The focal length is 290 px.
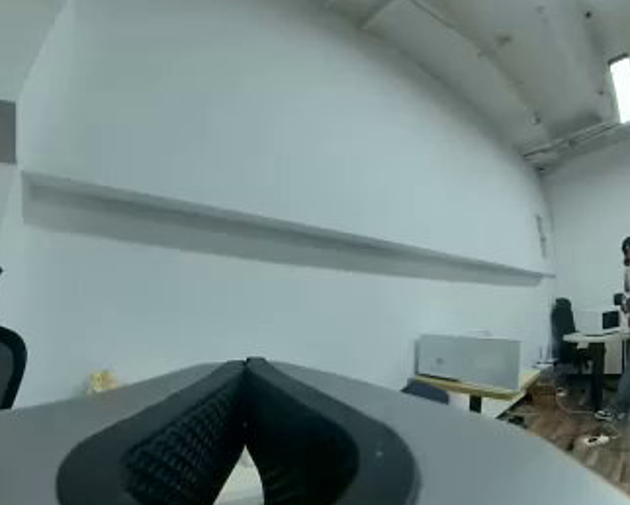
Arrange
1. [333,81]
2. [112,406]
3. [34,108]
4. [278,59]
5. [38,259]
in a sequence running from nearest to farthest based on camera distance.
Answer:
[112,406] < [34,108] < [38,259] < [278,59] < [333,81]

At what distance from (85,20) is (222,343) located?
1.447 metres

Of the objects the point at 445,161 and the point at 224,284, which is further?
the point at 445,161

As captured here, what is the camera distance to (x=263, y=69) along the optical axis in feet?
4.022

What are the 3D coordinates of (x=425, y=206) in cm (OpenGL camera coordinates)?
(68.4, 27.0, -181.7)

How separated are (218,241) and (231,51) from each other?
885 mm

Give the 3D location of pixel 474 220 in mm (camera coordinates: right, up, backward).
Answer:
(1238, 224, -2243)

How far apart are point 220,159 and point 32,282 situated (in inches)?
32.07

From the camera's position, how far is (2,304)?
0.622 metres

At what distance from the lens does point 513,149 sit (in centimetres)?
343.4

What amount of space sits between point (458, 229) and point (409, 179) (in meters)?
0.587

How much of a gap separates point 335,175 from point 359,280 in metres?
0.573

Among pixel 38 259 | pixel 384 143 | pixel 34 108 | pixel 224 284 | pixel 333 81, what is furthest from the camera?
pixel 384 143

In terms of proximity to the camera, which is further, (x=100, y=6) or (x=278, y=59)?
(x=278, y=59)

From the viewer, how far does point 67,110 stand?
70.0cm

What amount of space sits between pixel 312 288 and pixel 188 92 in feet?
3.350

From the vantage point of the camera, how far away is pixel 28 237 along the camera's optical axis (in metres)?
0.707

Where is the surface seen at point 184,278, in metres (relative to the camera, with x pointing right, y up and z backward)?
(-0.486, -0.109, -1.049)

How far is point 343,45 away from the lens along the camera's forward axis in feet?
5.396

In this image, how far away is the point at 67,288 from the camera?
783 millimetres

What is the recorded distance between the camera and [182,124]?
95.8 cm

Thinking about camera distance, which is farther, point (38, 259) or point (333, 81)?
point (333, 81)

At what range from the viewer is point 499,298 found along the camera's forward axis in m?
2.771
